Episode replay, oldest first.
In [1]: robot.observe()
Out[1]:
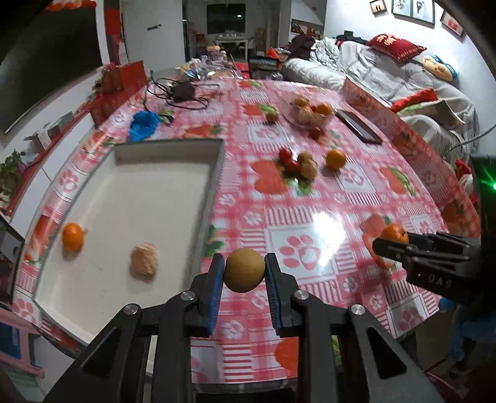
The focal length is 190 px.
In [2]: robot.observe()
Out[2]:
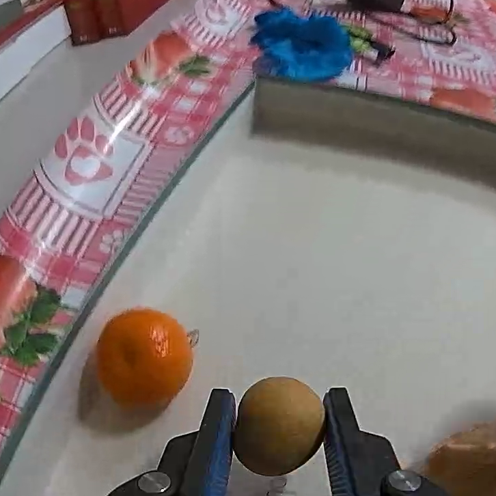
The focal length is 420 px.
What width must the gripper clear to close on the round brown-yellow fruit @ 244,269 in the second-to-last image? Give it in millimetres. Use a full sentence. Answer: The estimated width of the round brown-yellow fruit @ 244,269 in the second-to-last image is 22mm.
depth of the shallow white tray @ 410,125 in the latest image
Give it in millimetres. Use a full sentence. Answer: Looking through the camera, the shallow white tray @ 410,125 in the latest image is about 215mm away.
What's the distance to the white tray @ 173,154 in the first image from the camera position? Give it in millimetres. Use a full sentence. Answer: From where the picture was taken, the white tray @ 173,154 in the first image is about 276mm away.
